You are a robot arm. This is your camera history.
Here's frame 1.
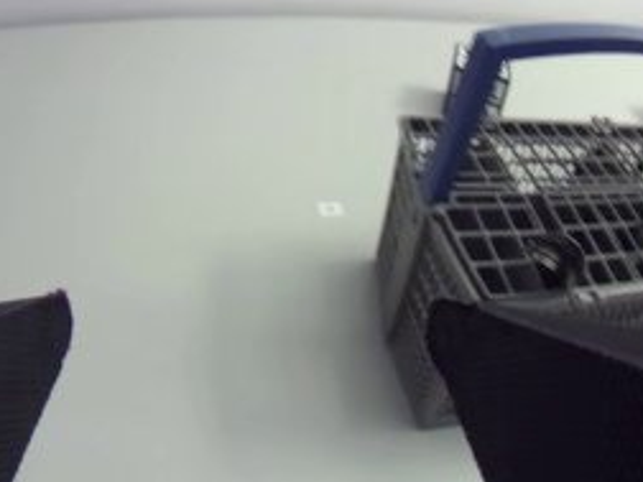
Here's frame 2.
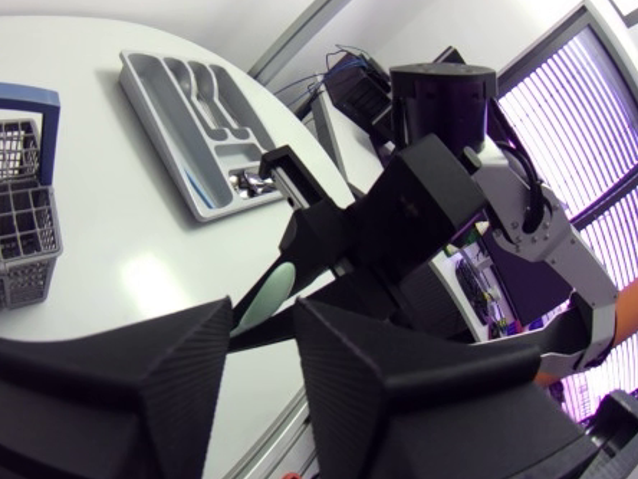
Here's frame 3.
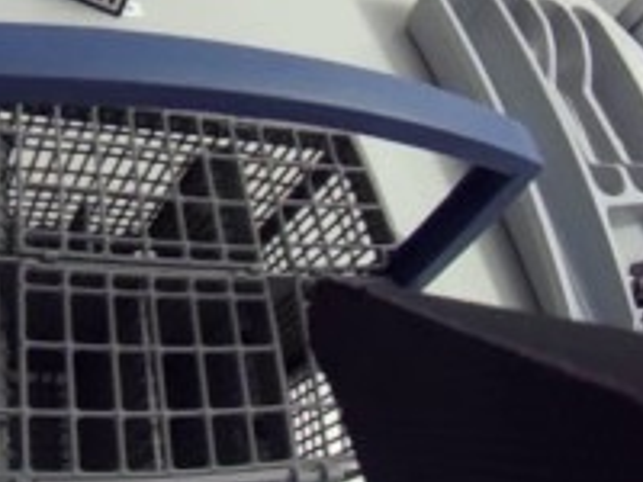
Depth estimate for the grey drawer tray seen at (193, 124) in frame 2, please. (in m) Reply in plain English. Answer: Looking through the camera, the grey drawer tray seen at (193, 124) in frame 2 is about 0.496 meters away.
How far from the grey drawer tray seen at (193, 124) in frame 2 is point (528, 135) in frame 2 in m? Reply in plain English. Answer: The distance from point (528, 135) in frame 2 to the grey drawer tray seen at (193, 124) in frame 2 is 2.294 meters.
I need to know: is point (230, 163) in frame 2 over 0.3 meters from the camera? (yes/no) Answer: Yes
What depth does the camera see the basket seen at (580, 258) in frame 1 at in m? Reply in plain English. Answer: As far as I can tell, the basket seen at (580, 258) in frame 1 is 0.264 meters from the camera.
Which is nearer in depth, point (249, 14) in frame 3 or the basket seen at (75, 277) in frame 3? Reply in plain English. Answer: Point (249, 14) in frame 3 and the basket seen at (75, 277) in frame 3 differ in depth, and the closer of them is the basket seen at (75, 277) in frame 3.
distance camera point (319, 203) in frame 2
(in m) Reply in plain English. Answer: Point (319, 203) in frame 2 lies at roughly 0.170 meters from the camera.
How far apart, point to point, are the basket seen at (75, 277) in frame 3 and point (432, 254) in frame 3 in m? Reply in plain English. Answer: distance from the basket seen at (75, 277) in frame 3 to point (432, 254) in frame 3 is roughly 0.131 meters
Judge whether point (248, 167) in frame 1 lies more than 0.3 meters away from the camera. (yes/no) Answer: Yes
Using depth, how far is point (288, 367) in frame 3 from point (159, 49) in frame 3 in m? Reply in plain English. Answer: In the real scene, point (288, 367) in frame 3 and point (159, 49) in frame 3 are separated by 0.143 meters, point to point.
